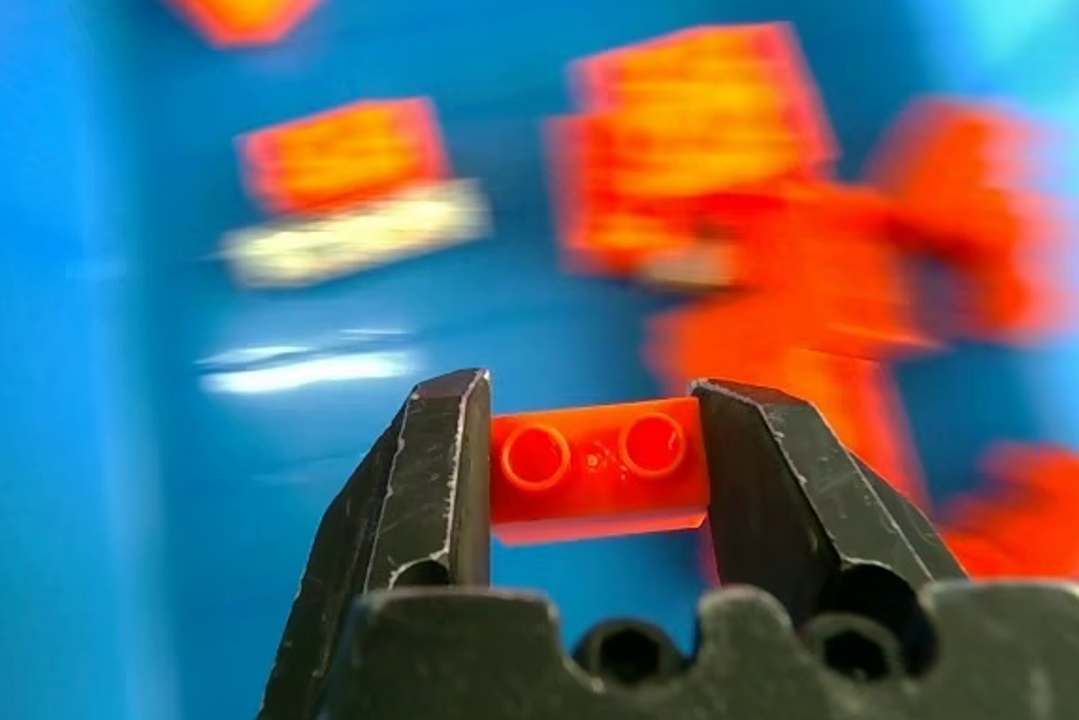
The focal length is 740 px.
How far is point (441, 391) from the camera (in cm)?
9.6
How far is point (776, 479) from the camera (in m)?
0.077
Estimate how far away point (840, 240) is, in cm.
15.8
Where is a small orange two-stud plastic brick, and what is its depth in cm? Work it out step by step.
Location: (597, 470)
Edges: (591, 406), (603, 536)
Apparent span = √((603 − 591)² + (536 − 406)²) = 131 px
True span ≈ 1.9 cm
Distance = focal length × true span / apparent span = 740 × 1.9 / 131 = 10.7 cm
